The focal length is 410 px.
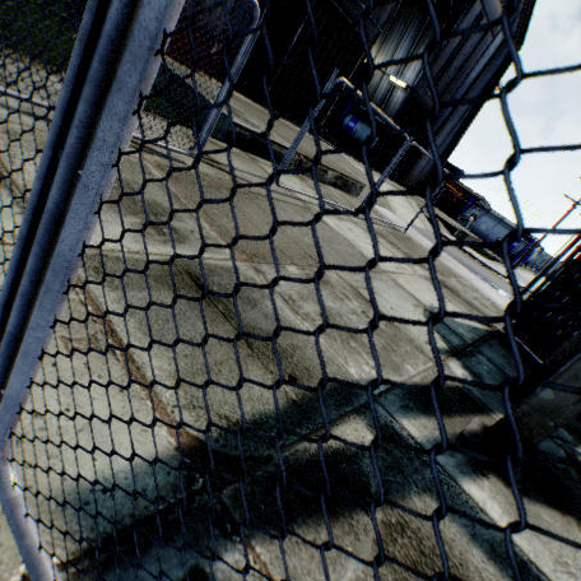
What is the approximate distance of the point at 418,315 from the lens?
643 centimetres

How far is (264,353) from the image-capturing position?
3053 mm

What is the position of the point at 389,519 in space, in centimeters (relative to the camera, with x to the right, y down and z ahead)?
(58, 135, 237)

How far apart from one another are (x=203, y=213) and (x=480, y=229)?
137ft

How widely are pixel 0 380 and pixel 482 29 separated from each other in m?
1.43

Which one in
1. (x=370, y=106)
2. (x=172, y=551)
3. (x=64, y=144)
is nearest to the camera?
(x=370, y=106)

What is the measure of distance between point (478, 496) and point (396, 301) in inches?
140

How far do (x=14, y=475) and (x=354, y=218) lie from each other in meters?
9.97

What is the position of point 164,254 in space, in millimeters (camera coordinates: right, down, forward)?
(-1076, -301, 3433)

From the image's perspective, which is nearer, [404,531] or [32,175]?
[404,531]

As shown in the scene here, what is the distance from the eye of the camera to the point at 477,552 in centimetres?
258

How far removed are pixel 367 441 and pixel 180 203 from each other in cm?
322

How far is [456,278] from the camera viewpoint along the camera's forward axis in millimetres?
12054

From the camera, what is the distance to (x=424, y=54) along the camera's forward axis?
0.51 metres

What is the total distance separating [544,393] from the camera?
11.7ft

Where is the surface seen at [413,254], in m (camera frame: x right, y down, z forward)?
(3.25, -0.94, 11.20)

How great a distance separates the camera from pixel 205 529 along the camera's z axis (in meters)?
1.67

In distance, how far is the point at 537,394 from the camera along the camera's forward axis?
3606 mm

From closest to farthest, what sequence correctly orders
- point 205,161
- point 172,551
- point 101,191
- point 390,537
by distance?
point 101,191
point 172,551
point 390,537
point 205,161

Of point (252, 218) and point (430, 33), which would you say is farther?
point (430, 33)

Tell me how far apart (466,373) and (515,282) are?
5.48 m

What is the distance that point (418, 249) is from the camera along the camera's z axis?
12.6m

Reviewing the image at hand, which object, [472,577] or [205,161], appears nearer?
[472,577]
